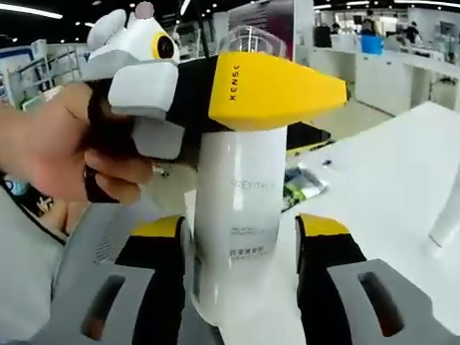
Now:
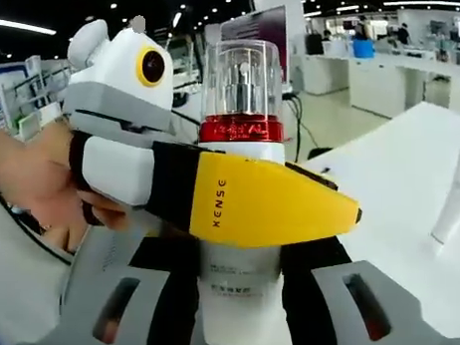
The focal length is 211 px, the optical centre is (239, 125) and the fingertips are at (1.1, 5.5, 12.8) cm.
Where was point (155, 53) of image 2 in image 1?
[167, 38]
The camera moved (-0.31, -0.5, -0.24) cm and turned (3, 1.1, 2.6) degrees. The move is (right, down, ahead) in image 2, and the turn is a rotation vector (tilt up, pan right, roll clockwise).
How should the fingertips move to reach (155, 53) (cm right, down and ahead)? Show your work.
Match in image 1: (167, 38)
Lens distortion: too large to triangulate
Estimated depth ~ 13.5 cm
Right of the camera ~ -6.0 cm
Down from the camera ~ -5.2 cm
From the fingertips = (right, down, depth) - fingertips = (-6.0, -5.2, 13.5) - (1.1, 5.5, 12.8) = (-7.1, -10.7, 0.7) cm
Between the fingers? no
